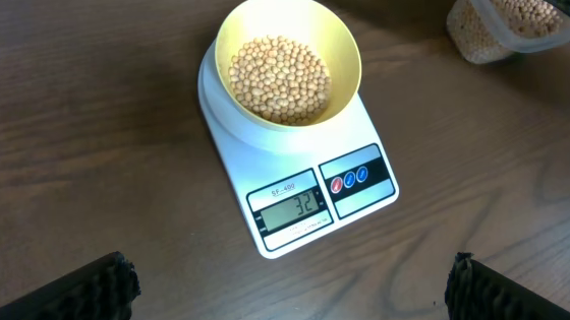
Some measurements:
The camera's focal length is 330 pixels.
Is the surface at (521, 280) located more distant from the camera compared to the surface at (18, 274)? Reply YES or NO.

YES

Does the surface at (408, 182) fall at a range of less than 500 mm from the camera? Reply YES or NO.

YES

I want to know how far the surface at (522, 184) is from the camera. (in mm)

378 mm

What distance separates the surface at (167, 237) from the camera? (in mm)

288 mm

